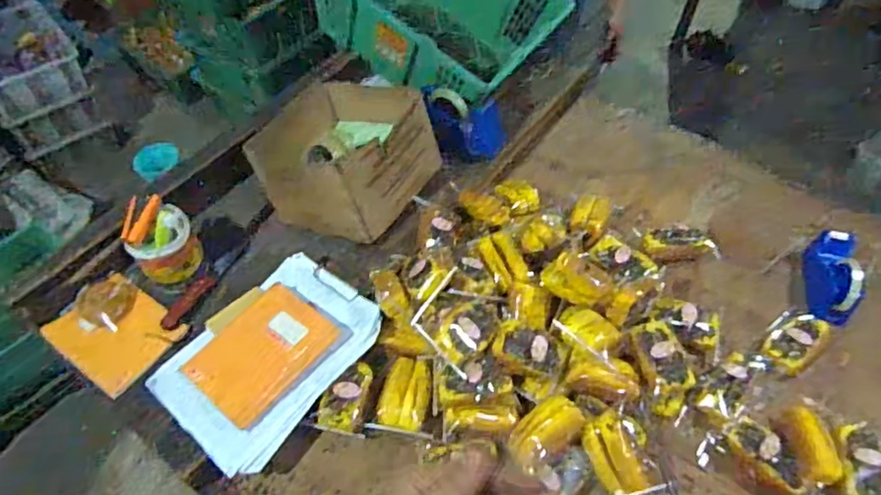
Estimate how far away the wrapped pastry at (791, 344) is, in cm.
101.7
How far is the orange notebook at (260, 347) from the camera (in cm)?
95.8
